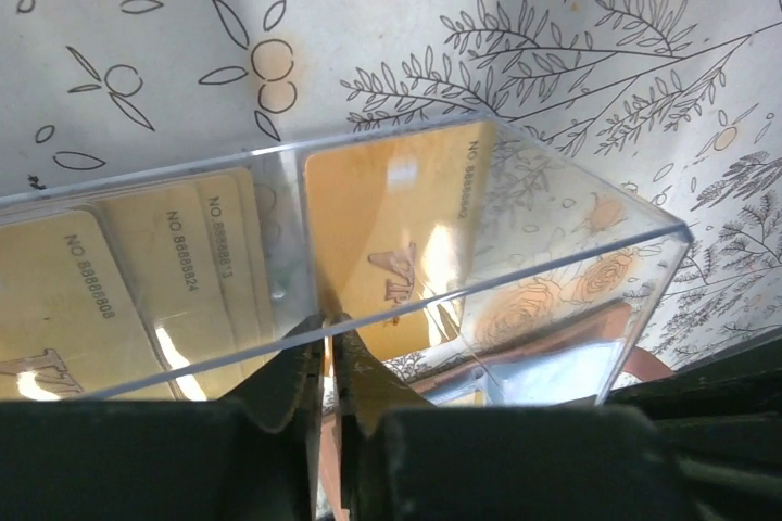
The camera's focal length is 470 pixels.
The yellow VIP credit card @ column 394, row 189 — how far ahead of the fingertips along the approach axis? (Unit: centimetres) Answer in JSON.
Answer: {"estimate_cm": 2}
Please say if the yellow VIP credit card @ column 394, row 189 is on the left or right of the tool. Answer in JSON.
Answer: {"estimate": "right"}
